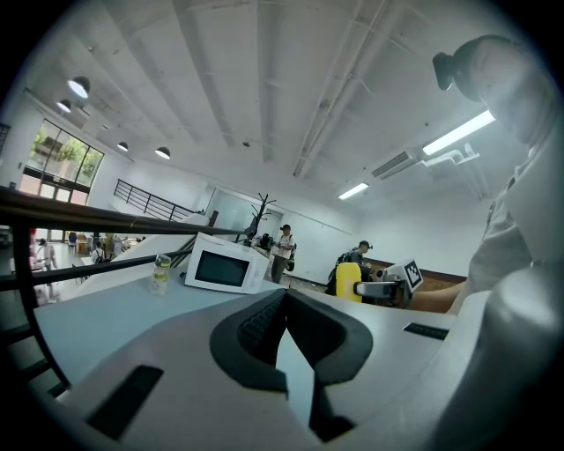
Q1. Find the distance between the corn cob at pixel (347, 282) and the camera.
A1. 223 millimetres

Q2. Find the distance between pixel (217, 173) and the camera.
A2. 4396 millimetres

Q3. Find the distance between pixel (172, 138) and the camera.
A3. 3810 millimetres

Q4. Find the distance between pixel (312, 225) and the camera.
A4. 4519 millimetres

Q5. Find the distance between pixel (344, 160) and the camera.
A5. 2951 millimetres

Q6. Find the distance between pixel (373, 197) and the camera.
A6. 3626 millimetres

